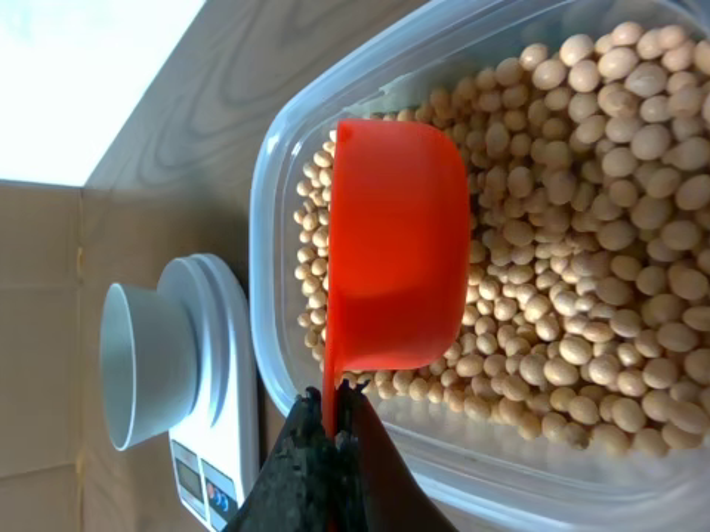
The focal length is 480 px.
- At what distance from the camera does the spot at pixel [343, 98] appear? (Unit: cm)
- 15.2 centimeters
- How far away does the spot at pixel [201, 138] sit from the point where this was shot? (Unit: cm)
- 43.6 centimeters
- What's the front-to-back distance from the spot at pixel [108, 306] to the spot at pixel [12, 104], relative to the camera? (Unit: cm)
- 23.8 centimeters
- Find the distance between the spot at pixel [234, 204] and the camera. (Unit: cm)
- 37.8 centimeters
